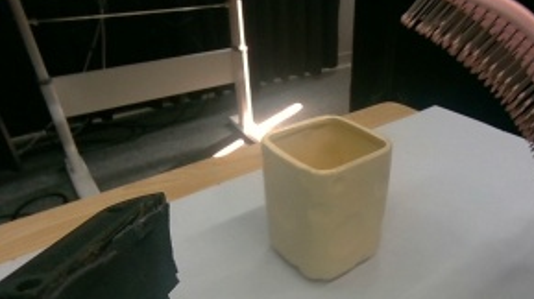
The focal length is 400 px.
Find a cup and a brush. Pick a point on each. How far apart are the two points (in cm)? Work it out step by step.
Cup: pixel (326, 155), depth ~ 36.6 cm
Brush: pixel (473, 21), depth ~ 18.1 cm
Gap across the image ~ 8.1 cm
Depth gap = 36.6 - 18.1 = 18.5 cm
Total distance = sqrt(gap across the image**2 + depth gap**2) = sqrt(8.1**2 + 18.5**2) = 20.2 cm
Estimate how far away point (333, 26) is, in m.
2.541
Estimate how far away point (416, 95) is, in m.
1.342
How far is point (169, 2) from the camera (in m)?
1.731
